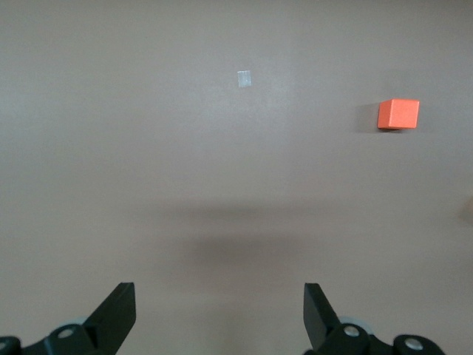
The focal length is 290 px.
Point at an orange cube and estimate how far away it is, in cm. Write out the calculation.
Location: (397, 112)
Endpoints: (397, 128), (399, 98)
Size in the image = √((399 − 397)² + (128 − 98)²) = 30 px
True size ≈ 5.2 cm
Depth = focal length × true size ÷ size in the image = 290 × 5.2 ÷ 30 = 50.3 cm
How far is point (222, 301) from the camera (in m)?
0.61
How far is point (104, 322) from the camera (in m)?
0.12
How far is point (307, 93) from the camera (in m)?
0.55
